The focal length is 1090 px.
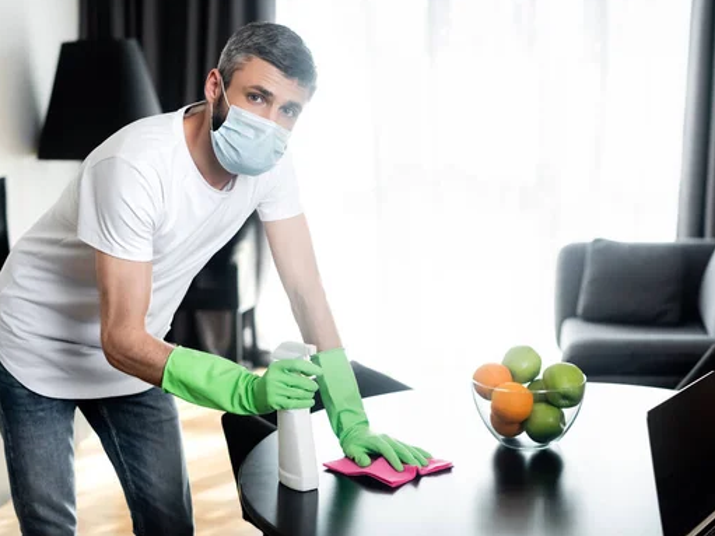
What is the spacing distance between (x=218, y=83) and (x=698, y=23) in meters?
3.28

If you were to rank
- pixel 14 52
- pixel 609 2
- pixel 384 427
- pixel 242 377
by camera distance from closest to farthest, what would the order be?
pixel 242 377 < pixel 384 427 < pixel 14 52 < pixel 609 2

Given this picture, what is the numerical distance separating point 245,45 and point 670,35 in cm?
335

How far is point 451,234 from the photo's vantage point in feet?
17.0

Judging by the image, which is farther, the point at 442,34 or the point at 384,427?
the point at 442,34

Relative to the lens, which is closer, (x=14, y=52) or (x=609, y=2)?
(x=14, y=52)

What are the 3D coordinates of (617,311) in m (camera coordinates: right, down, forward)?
(1.01, 0.17, 4.24)

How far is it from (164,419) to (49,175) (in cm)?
251

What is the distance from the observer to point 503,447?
1.97 m

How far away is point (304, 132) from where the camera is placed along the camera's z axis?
5.14 m

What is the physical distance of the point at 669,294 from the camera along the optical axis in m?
4.24

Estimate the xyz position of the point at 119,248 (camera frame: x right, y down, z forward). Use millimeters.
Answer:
(-402, -33, 1835)

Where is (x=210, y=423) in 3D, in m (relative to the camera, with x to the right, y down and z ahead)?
(-0.59, 0.62, 4.33)

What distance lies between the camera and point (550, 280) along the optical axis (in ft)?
16.8

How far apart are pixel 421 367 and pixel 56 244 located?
10.5ft

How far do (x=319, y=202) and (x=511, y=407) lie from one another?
3421mm

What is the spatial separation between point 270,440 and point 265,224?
48 cm

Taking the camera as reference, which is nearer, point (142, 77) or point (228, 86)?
point (228, 86)

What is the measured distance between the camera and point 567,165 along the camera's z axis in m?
5.04

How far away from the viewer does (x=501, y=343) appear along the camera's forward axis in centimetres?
520

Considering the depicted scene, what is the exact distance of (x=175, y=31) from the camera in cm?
510

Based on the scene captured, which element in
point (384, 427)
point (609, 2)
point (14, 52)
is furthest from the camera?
point (609, 2)

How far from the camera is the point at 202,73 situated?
5.07m
